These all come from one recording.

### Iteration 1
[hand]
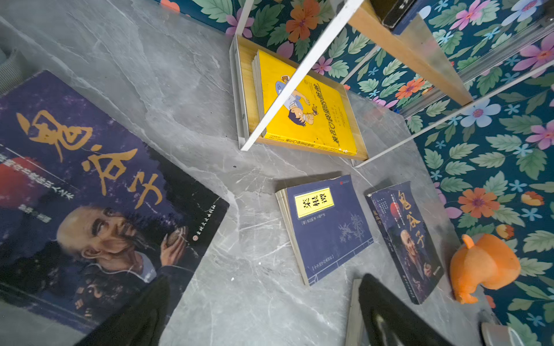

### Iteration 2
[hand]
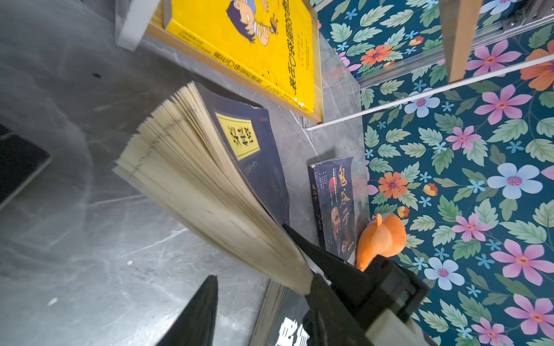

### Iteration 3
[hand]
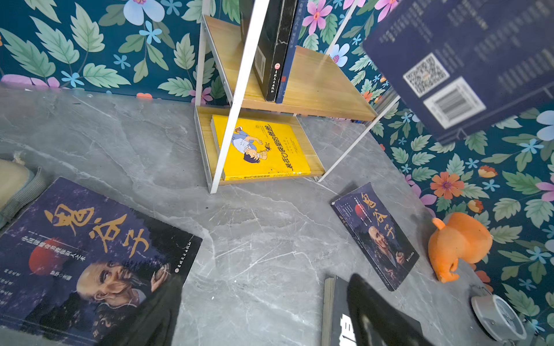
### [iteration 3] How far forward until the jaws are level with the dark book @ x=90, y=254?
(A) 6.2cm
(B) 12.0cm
(B)


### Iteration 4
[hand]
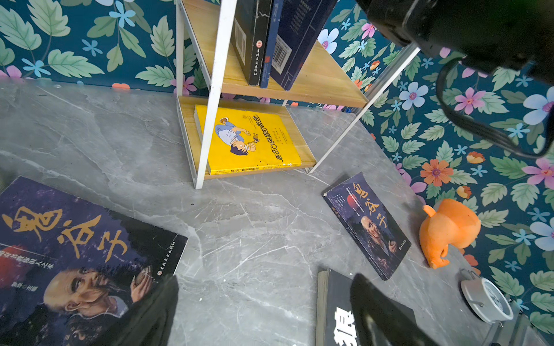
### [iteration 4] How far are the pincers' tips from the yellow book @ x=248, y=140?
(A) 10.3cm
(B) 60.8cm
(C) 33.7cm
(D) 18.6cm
(C)

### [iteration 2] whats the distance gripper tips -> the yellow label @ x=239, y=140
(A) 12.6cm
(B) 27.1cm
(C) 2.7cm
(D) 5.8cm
(A)

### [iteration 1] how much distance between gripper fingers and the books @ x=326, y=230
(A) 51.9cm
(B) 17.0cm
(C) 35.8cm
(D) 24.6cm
(D)

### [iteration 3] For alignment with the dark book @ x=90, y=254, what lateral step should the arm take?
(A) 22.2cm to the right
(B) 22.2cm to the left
(B)

